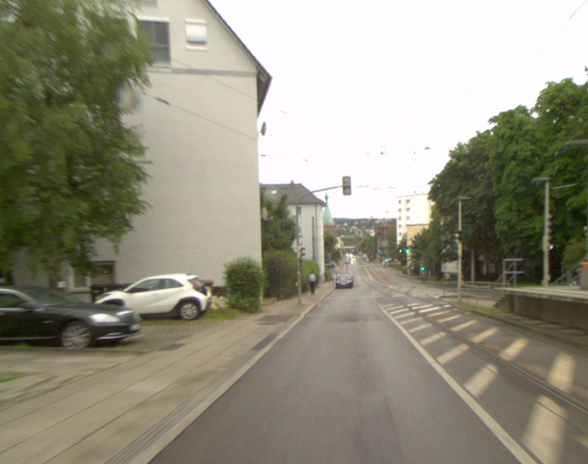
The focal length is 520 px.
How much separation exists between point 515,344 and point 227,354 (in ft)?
18.6

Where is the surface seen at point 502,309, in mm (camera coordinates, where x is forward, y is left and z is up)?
(14358, -6098, -2247)

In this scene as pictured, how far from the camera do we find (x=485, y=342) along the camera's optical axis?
900 centimetres

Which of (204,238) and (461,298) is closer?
(461,298)

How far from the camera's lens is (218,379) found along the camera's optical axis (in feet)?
27.2

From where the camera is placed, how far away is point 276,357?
33.9 ft

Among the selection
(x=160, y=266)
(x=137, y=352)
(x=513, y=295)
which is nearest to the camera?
(x=137, y=352)

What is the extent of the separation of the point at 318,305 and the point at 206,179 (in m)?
8.03

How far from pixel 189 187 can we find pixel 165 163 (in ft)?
4.89

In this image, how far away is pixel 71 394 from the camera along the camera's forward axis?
7.31 meters

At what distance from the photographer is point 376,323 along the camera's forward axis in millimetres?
12443

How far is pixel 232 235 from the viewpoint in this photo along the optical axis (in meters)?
25.3

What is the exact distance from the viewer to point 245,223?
25412 mm

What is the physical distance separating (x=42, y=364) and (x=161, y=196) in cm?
1586

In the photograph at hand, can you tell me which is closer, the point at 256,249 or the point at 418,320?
the point at 418,320

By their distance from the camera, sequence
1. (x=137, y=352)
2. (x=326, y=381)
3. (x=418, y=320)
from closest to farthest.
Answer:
(x=326, y=381) → (x=137, y=352) → (x=418, y=320)

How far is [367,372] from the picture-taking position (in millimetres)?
8318

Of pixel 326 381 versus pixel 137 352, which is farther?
pixel 137 352

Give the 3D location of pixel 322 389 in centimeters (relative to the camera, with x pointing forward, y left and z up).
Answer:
(729, -43, -229)

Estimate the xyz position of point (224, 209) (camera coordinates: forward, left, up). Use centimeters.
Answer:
(2527, 319, 94)

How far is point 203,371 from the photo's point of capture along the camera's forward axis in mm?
8890

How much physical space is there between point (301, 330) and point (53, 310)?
6.43 meters

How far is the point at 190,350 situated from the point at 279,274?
58.6ft
